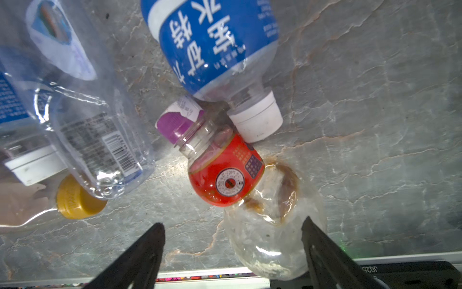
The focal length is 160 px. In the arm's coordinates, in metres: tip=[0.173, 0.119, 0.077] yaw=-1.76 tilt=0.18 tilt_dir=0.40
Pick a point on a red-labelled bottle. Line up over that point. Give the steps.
Red-labelled bottle: pixel (225, 175)
Spot straight below the gripper: (238, 170)
Error right in the image ≈ -0.005 m
Error up in the image ≈ 0.027 m (measured in the arm's xy plane; from this camera angle, the point appears below the landing spot)
Image right, in the arm's axes = (cos(yaw), sin(yaw)) = (cos(-1.76), sin(-1.76)) = (-0.188, -0.982)
Image up, in the arm's axes = (-sin(yaw), cos(yaw)) = (0.982, -0.188)
Move = error right * image right + error up * image up = -0.005 * (-0.188, -0.982) + 0.027 * (0.982, -0.188) = (0.027, 0.000) m
Target = tip + move = (0.173, 0.119) + (0.027, 0.000) = (0.200, 0.119) m
Length of the move = sqrt(0.027^2 + 0.000^2) = 0.027 m
Lined up before the move (within 0.02 m)? 0.027 >= 0.02, so no
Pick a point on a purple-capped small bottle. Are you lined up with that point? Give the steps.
Purple-capped small bottle: pixel (175, 122)
Spot straight below the gripper: (238, 170)
Error right in the image ≈ -0.039 m
Error up in the image ≈ 0.055 m
Image right, in the arm's axes = (cos(yaw), sin(yaw)) = (cos(-1.76), sin(-1.76)) = (-0.188, -0.982)
Image up, in the arm's axes = (-sin(yaw), cos(yaw)) = (0.982, -0.188)
Move = error right * image right + error up * image up = -0.039 * (-0.188, -0.982) + 0.055 * (0.982, -0.188) = (0.061, 0.028) m
Target = tip + move = (0.173, 0.119) + (0.061, 0.028) = (0.234, 0.147) m
Length of the move = sqrt(0.061^2 + 0.028^2) = 0.067 m
Lined up (within 0.02 m)? 0.067 >= 0.02, so no
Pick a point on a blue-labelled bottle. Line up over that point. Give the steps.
Blue-labelled bottle: pixel (214, 45)
Spot straight below the gripper: (238, 170)
Error right in the image ≈ -0.007 m
Error up in the image ≈ 0.091 m
Image right, in the arm's axes = (cos(yaw), sin(yaw)) = (cos(-1.76), sin(-1.76)) = (-0.188, -0.982)
Image up, in the arm's axes = (-sin(yaw), cos(yaw)) = (0.982, -0.188)
Move = error right * image right + error up * image up = -0.007 * (-0.188, -0.982) + 0.091 * (0.982, -0.188) = (0.091, -0.010) m
Target = tip + move = (0.173, 0.119) + (0.091, -0.010) = (0.264, 0.109) m
Length of the move = sqrt(0.091^2 + (-0.010)^2) = 0.092 m
Lined up before the move (within 0.02 m)? 0.092 >= 0.02, so no
